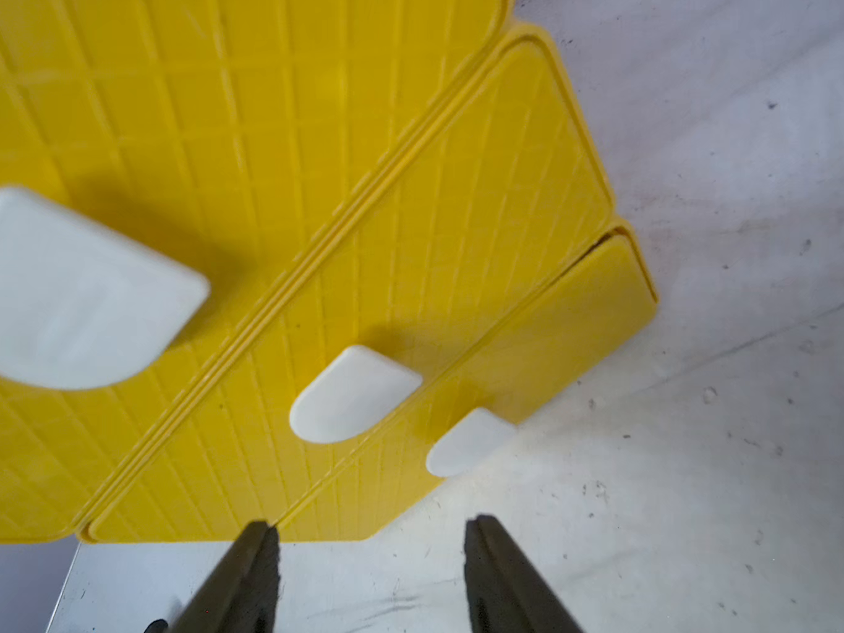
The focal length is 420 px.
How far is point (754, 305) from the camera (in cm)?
16.1
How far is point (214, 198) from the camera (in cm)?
7.8
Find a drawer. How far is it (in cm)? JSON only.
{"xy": [594, 307], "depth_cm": 15.2}
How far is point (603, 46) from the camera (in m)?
0.248
